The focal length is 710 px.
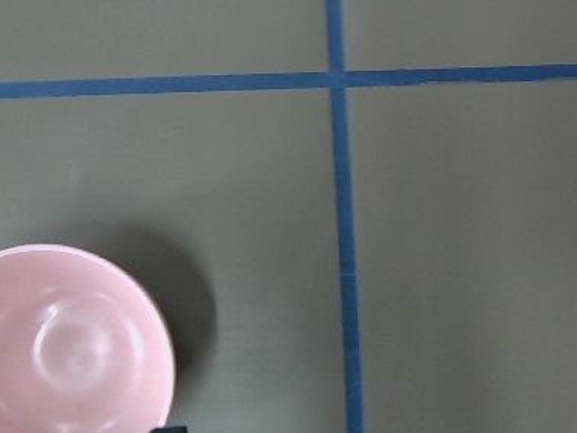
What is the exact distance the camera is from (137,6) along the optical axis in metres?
0.432

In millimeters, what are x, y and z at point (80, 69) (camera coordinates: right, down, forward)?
(-124, -88, 434)

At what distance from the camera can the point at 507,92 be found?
420mm

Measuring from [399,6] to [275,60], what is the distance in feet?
0.271

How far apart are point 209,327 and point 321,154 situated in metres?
0.123

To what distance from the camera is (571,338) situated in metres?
0.417

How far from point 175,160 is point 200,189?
0.023 m

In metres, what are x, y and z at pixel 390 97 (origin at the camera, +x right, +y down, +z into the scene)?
(0.062, -0.072, 0.424)

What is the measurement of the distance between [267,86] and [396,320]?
160 mm

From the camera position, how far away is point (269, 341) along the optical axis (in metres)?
0.428

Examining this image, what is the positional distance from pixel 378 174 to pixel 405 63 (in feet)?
0.228

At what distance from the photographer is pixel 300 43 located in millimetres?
427

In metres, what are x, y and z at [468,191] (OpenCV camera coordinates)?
(0.109, -0.015, 0.421)

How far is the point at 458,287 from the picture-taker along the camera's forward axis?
421mm

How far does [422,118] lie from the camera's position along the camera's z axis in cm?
42.3

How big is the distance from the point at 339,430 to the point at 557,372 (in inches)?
5.30

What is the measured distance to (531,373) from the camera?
0.419 metres

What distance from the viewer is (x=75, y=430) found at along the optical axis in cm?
41.9
